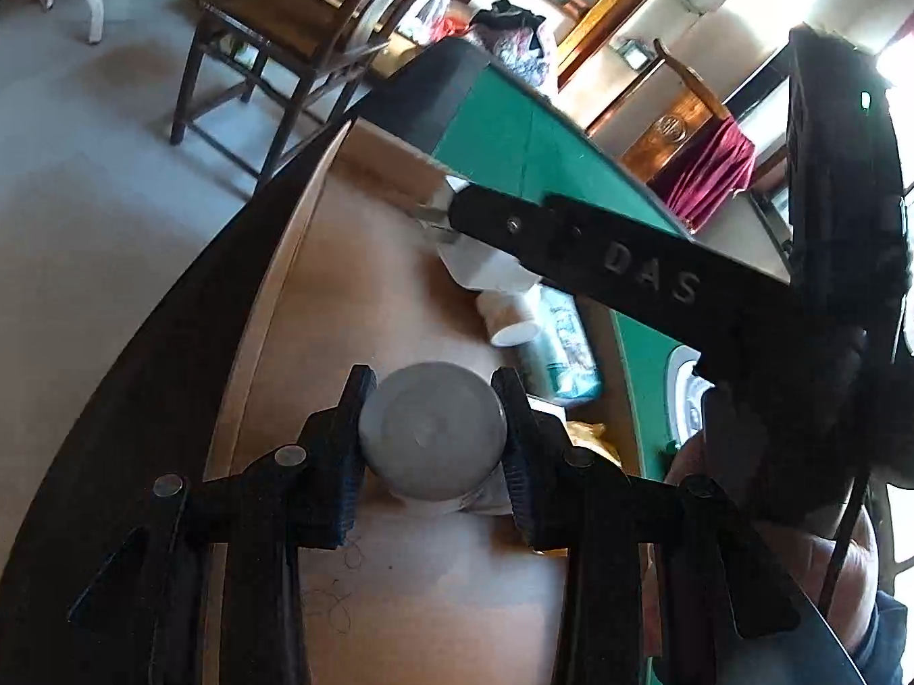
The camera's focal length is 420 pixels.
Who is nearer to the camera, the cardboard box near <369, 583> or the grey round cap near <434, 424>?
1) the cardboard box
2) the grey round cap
2)
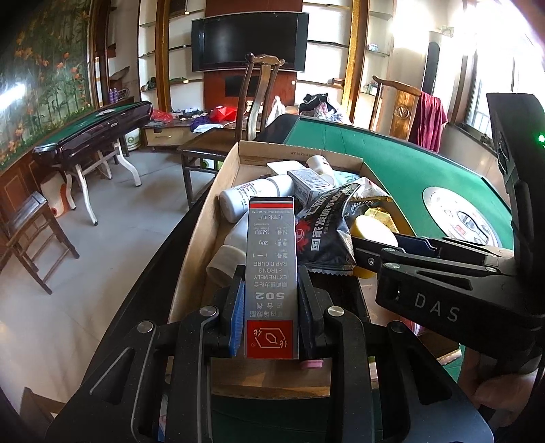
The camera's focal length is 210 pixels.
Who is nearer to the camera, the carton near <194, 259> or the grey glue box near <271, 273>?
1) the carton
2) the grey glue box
2)
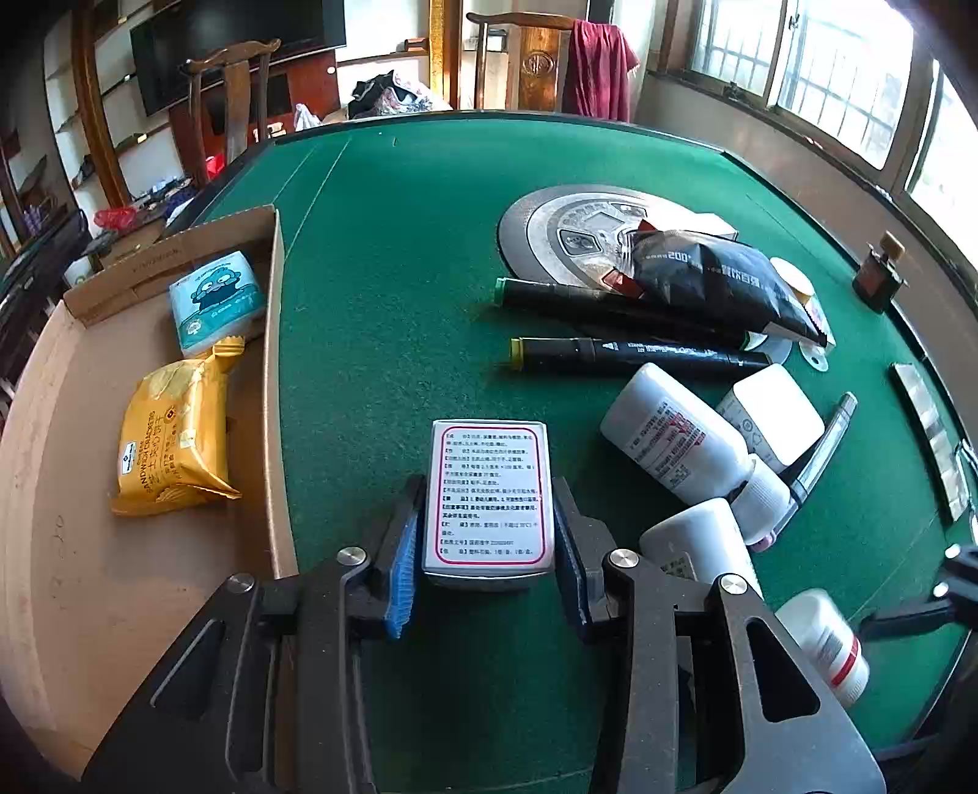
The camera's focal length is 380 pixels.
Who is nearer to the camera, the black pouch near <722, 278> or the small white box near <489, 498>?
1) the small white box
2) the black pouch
1)
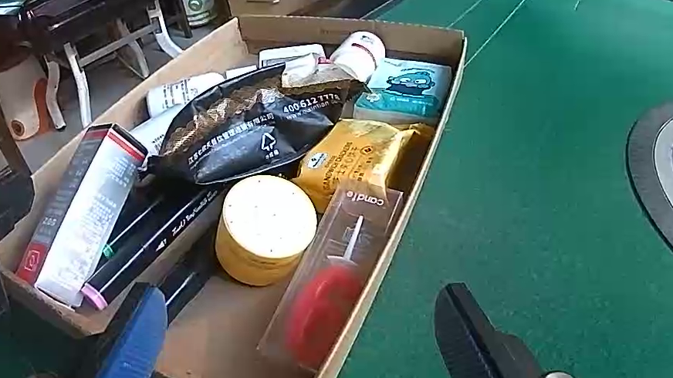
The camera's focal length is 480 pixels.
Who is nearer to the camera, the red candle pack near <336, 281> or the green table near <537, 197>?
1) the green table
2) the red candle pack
2)
